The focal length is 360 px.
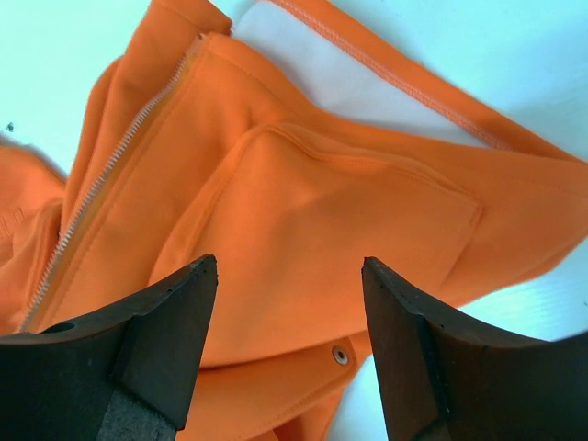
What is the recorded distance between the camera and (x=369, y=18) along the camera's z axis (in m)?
0.26

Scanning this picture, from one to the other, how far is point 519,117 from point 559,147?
0.109ft

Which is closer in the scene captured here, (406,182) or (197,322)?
(197,322)

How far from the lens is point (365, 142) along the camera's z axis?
231mm

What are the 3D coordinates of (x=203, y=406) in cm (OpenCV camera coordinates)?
(-5.6, 10.7, 20.2)

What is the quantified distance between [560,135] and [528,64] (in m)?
0.05

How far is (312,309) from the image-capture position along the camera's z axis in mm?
221

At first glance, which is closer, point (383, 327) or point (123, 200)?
point (383, 327)

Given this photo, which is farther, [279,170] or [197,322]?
[279,170]

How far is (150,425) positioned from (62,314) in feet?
0.47

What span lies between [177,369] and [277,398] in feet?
0.43

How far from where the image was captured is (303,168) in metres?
0.21

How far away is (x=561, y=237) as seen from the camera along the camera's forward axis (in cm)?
21.7

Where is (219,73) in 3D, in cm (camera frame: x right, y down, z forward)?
(-5.1, -8.9, 21.9)

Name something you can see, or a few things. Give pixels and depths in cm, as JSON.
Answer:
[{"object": "chest pocket", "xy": [322, 248], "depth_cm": 21.5}, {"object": "snap", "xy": [340, 355], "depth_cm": 26.2}, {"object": "zipper", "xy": [107, 174], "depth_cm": 20.0}]

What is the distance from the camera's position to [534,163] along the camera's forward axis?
0.22 metres

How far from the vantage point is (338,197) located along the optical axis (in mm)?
215

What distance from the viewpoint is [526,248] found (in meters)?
0.22
